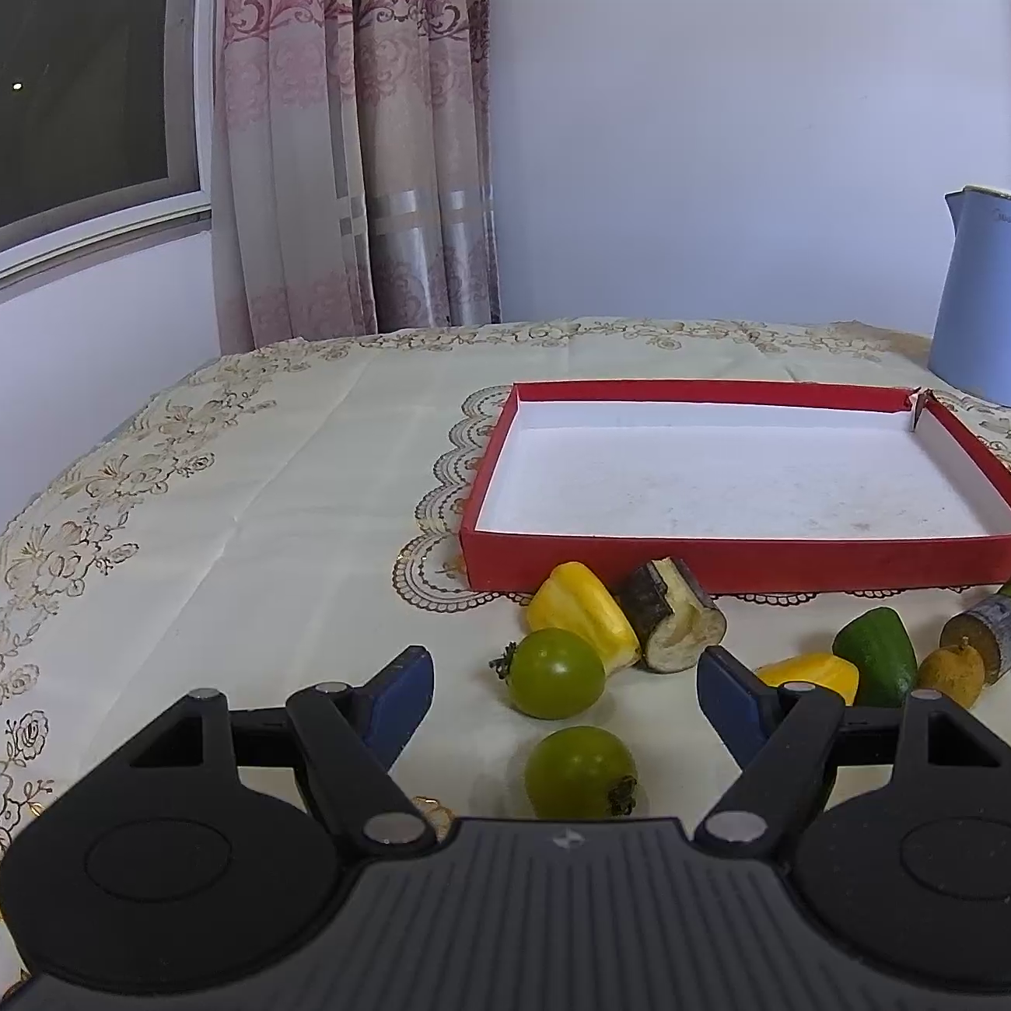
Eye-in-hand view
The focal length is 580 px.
1. Is the dark-skinned chunk @ (668, 622) or the shallow red tray @ (758, 557) the nearer one? Return JSON.
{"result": "dark-skinned chunk"}
2. the green tomato @ (557, 673) broader than 0.8 in
Return JSON.
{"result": true}
3. Work out how far the green tomato @ (557, 673) is from the camera's viewpoint. (Unit: inches) Round it. Return JSON.
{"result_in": 8}
